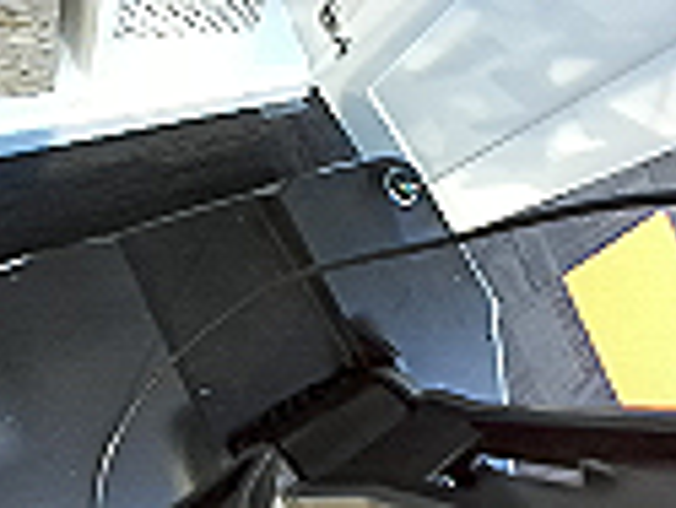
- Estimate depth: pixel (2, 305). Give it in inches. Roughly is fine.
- Roughly 16 inches from the viewpoint.
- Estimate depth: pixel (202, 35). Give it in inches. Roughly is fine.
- Roughly 32 inches from the viewpoint.
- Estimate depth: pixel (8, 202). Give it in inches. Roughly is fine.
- Roughly 26 inches from the viewpoint.
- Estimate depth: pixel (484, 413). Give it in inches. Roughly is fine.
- Roughly 14 inches from the viewpoint.
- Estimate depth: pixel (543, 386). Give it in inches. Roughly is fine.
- Roughly 43 inches from the viewpoint.
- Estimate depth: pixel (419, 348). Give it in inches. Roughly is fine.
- Roughly 24 inches from the viewpoint.
